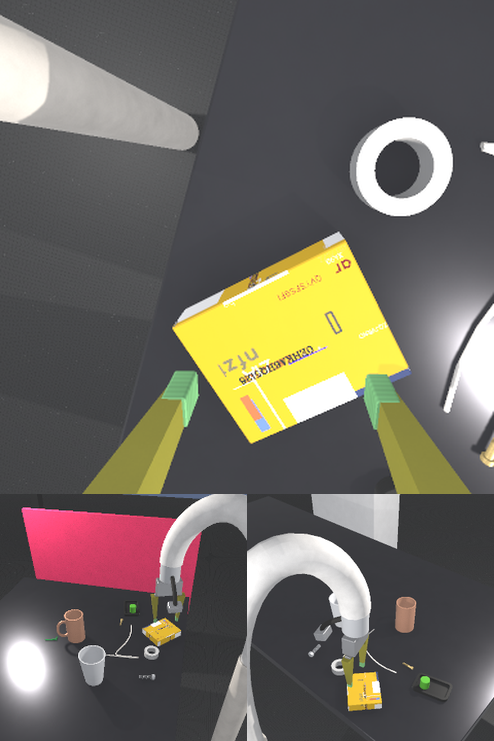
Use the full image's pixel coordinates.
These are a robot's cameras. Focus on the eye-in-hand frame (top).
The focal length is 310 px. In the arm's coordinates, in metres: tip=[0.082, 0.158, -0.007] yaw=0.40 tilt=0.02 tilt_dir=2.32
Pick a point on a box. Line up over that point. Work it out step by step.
Box: at (291, 340)
Going straight down, the gripper lands at: (283, 324)
Error right in the image ≈ 0.006 m
Error up in the image ≈ -0.010 m
Image right, in the arm's axes = (cos(yaw), sin(yaw)) = (cos(0.40), sin(0.40)) = (0.921, 0.389)
Image up, in the arm's axes = (-sin(yaw), cos(yaw)) = (-0.389, 0.921)
Move = error right * image right + error up * image up = 0.006 * (0.921, 0.389) + (-0.010) * (-0.389, 0.921) = (0.009, -0.007) m
New position = tip + move = (0.082, 0.158) + (0.009, -0.007) = (0.091, 0.151) m
Distance to move = sqrt(0.009^2 + (-0.007)^2) = 0.011 m
Lined up before the move (within 0.02 m)? 0.011 < 0.02, so yes
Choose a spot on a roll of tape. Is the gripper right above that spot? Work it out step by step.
Roll of tape: at (429, 166)
Going straight down, the gripper lands at: (283, 324)
Error right in the image ≈ 0.080 m
Error up in the image ≈ 0.091 m
Image right, in the arm's axes = (cos(yaw), sin(yaw)) = (cos(0.40), sin(0.40)) = (0.921, 0.389)
Image up, in the arm's axes = (-sin(yaw), cos(yaw)) = (-0.389, 0.921)
Move = error right * image right + error up * image up = 0.080 * (0.921, 0.389) + 0.091 * (-0.389, 0.921) = (0.038, 0.115) m
New position = tip + move = (0.082, 0.158) + (0.038, 0.115) = (0.120, 0.273) m
Distance to move = sqrt(0.038^2 + 0.115^2) = 0.121 m
Lined up (within 0.02 m)? 0.121 >= 0.02, so no
